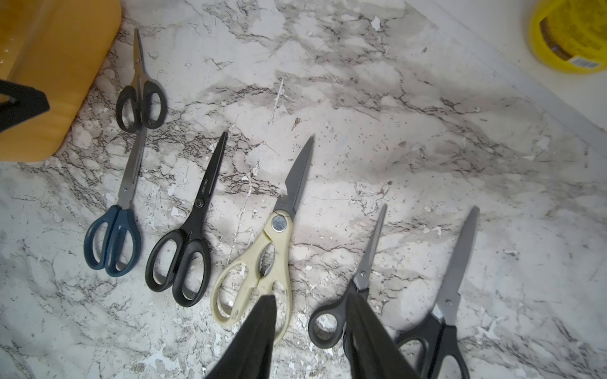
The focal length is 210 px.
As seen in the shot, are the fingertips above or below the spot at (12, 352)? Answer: above
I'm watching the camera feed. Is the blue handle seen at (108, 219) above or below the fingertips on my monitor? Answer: above
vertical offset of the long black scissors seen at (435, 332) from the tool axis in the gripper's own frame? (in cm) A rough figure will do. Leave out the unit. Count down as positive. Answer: 10
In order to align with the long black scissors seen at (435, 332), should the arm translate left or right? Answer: right
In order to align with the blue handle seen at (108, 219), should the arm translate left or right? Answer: left
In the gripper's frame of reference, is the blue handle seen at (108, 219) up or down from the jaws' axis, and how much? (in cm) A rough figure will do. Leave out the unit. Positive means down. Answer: 5
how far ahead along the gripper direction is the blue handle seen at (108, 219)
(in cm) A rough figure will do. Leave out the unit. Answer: 13
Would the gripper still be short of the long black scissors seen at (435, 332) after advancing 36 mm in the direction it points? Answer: yes
